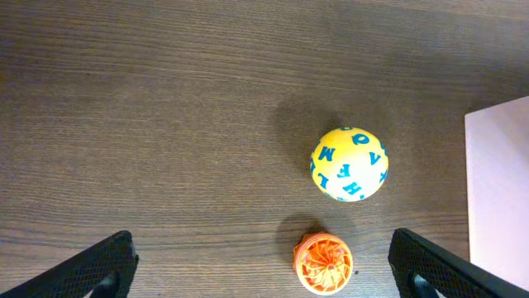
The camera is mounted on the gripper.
[request] Suppose a hand presses on the camera-view left side of the yellow ball and shoves it sideways; will the yellow ball go toward the gripper or away from the gripper?
[reply] Away from the gripper
[request] Gripper yanks the toy sideways, camera view: which way does it go, right or left?
[reply] Left
[request] Which direction, left or right, in the camera's frame, would you tell someone to slide the toy so it sits level with the gripper side to side?
[reply] Left
